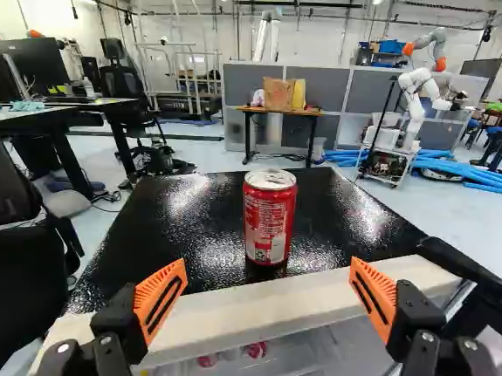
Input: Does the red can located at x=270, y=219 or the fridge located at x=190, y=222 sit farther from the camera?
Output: the fridge
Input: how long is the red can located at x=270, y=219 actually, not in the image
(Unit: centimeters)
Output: 11.1 centimeters
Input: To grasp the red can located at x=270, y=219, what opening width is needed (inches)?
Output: 2.1 inches
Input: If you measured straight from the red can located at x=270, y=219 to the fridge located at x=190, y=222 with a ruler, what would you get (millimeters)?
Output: 164 millimeters
